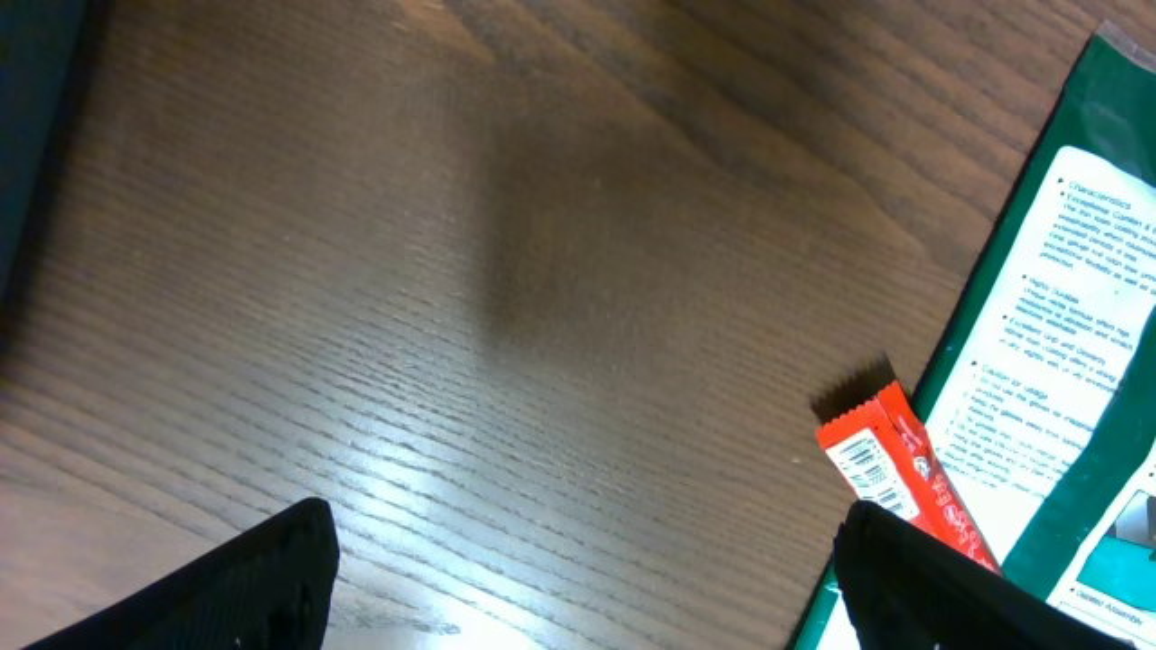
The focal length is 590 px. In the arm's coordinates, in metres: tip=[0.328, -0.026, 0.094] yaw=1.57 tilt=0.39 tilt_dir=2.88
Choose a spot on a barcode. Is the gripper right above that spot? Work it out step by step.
Barcode: pixel (860, 459)
Going straight down, the gripper lands at: (547, 400)
Offset right in the picture ≈ 0.102 m
Offset up in the picture ≈ -0.018 m
Picture right, in the arm's axes = (cos(yaw), sin(yaw)) = (cos(1.57), sin(1.57)) = (0.001, 1.000)
Picture up, in the arm's axes = (-sin(yaw), cos(yaw)) = (-1.000, 0.001)
Move = offset right × picture right + offset up × picture up = 0.102 × (0.001, 1.000) + (-0.018) × (-1.000, 0.001) = (0.018, 0.102) m
Target = tip + move = (0.328, -0.026) + (0.018, 0.102) = (0.346, 0.076) m
Length of the move = √(0.018² + 0.102²) = 0.104 m
Lined up (within 0.02 m)? 0.104 ≥ 0.02, so no
